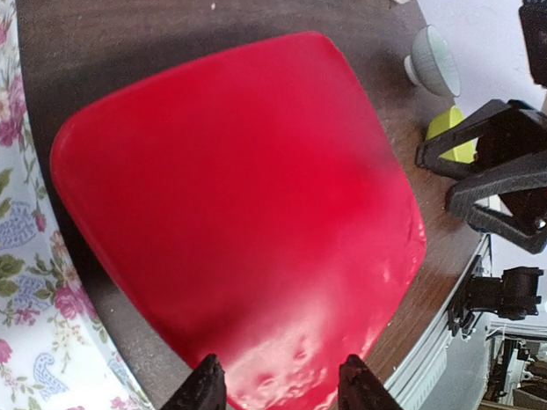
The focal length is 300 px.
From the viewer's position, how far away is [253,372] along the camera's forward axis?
11.7 cm

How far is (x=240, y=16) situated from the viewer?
0.21 meters

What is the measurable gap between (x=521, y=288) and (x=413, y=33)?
1.542 ft

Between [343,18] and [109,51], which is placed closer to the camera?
[109,51]

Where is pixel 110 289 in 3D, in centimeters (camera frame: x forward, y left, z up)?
(14.2, 9.1, -4.6)

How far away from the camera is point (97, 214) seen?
0.09m

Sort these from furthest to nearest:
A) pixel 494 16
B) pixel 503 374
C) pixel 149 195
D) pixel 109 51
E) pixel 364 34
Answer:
1. pixel 503 374
2. pixel 494 16
3. pixel 364 34
4. pixel 109 51
5. pixel 149 195

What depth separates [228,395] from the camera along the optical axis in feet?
0.36

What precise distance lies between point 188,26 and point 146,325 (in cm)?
20.0

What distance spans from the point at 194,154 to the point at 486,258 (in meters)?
0.71

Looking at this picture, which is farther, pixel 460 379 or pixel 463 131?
pixel 460 379

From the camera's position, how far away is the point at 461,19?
471mm

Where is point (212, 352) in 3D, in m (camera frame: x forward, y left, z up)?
(0.109, 0.025, -0.060)

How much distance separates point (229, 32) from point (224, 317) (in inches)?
7.86

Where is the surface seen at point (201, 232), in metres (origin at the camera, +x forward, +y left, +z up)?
(0.113, 0.028, -0.011)

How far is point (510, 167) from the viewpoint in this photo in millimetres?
117

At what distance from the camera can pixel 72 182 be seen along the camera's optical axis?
89mm

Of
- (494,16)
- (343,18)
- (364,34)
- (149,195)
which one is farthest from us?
(494,16)

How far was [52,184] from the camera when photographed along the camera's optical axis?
0.418 ft

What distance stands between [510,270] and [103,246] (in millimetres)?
565

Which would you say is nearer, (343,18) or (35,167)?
(35,167)

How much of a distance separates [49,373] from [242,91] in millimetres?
179

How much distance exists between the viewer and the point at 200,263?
0.11 meters
